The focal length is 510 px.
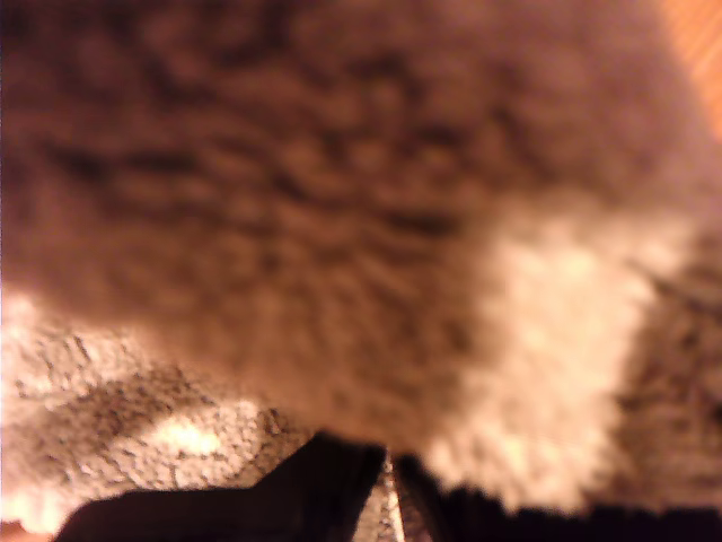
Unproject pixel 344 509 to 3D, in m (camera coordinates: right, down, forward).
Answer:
(-0.004, 0.034, 0.077)

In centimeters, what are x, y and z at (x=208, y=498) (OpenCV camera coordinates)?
(-1.8, 2.4, 5.7)

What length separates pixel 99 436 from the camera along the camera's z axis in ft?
0.365

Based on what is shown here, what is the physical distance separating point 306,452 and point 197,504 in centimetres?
3.6

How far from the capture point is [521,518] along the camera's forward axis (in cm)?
5.4

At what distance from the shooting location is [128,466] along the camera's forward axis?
0.114 meters

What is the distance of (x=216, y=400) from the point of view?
0.116 metres

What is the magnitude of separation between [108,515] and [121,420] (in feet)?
0.207

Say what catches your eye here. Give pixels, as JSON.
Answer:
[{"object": "towel", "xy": [339, 226]}]

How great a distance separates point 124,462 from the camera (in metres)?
0.113

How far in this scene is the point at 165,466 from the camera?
11.6 cm

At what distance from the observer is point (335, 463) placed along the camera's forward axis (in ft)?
0.284

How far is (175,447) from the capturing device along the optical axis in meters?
0.116
